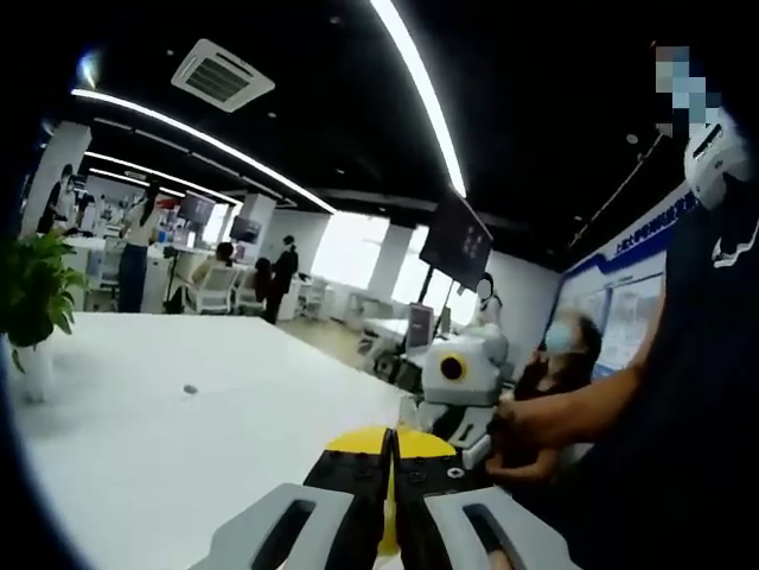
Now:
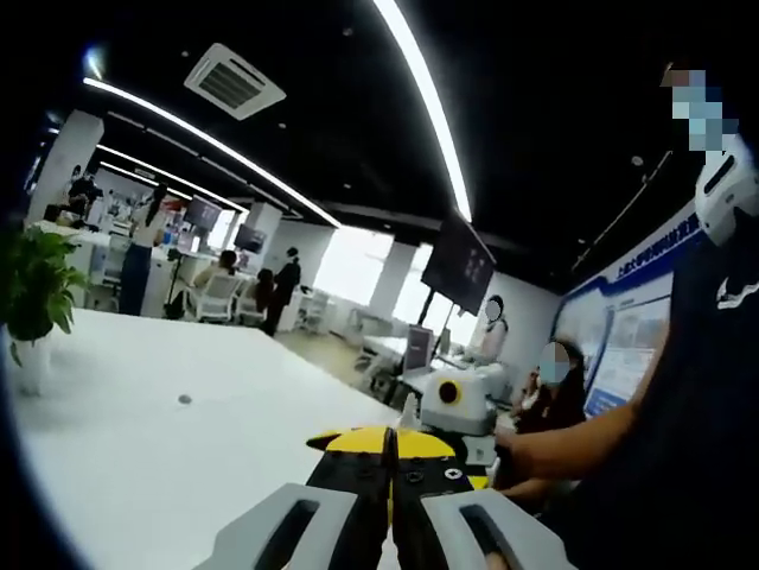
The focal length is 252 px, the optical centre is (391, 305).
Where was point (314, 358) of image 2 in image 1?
[318, 343]
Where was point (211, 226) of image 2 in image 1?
[206, 220]
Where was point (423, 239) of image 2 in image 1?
[419, 220]
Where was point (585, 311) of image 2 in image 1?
[584, 289]
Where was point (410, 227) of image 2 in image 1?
[406, 209]
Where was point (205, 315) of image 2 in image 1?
[205, 308]
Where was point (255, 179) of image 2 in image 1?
[247, 171]
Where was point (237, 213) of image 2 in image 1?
[231, 205]
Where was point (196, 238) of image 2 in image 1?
[191, 233]
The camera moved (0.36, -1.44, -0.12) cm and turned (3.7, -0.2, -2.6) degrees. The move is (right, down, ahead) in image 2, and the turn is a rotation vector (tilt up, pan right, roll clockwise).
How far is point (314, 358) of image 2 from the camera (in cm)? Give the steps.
Match in image 1: (318, 343)
Lens distortion: small
Corrected for the turn = (318, 343) rotated by (-3.7, 0.2, 2.6) degrees = (316, 356)
Shift in x = 316 − 314 = 2 px, too small to triangulate
Depth by eye ≈ 301.5 cm
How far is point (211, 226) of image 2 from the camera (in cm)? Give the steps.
Match in image 1: (206, 220)
Lens distortion: too large to triangulate
Depth by eye ≈ 258.1 cm
